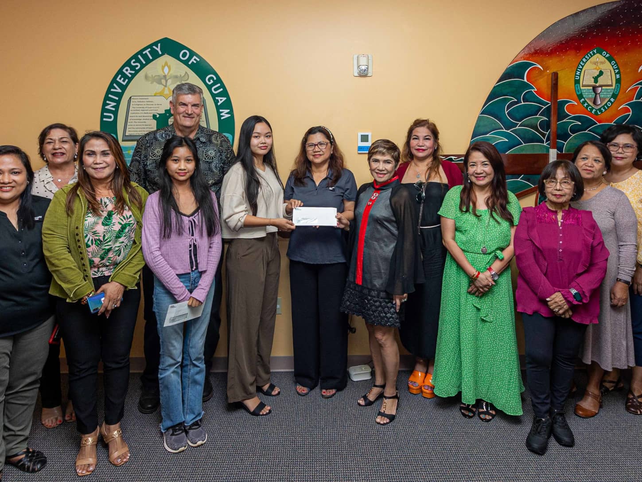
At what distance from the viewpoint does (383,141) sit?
92.8 inches

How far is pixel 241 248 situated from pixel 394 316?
3.34ft

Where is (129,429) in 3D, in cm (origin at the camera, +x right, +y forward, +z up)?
(-113, 243, -111)

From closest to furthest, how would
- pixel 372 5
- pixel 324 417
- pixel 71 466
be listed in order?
pixel 71 466
pixel 324 417
pixel 372 5

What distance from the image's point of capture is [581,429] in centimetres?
235

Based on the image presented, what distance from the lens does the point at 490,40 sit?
120 inches

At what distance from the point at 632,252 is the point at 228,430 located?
258 cm

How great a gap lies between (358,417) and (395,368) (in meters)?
0.38

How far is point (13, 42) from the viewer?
3064 millimetres

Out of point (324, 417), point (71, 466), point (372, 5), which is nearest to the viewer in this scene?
point (71, 466)

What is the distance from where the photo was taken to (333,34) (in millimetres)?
3051

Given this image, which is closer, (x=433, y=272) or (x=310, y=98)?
(x=433, y=272)

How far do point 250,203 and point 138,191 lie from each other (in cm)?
62

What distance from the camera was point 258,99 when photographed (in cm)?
309

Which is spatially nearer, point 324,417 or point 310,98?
point 324,417

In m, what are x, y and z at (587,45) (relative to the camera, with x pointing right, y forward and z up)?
(2.02, 3.00, 1.48)

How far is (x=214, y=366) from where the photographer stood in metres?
3.23

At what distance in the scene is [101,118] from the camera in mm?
3090

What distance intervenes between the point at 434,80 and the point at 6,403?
11.0 ft

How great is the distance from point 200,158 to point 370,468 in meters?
2.04

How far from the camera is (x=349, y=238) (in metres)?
2.60

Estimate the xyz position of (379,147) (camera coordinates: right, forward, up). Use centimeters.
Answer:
(34, 234, 54)

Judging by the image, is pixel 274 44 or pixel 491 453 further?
pixel 274 44
